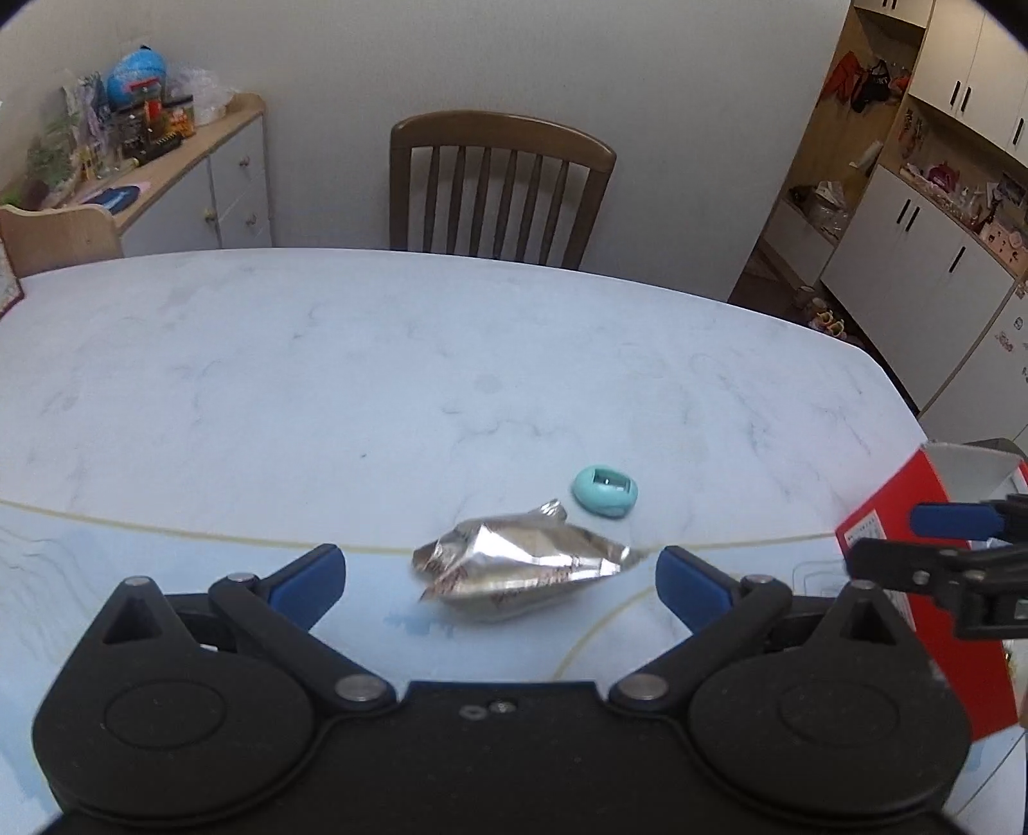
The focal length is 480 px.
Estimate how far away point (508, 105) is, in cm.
84.7
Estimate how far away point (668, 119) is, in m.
0.881
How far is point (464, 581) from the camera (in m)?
0.200
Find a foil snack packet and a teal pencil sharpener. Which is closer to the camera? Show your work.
Foil snack packet: at (494, 566), depth ≈ 20.1 cm
Teal pencil sharpener: at (604, 491), depth ≈ 28.2 cm
Comparison: 20.1 < 28.2
Closer to the camera: foil snack packet
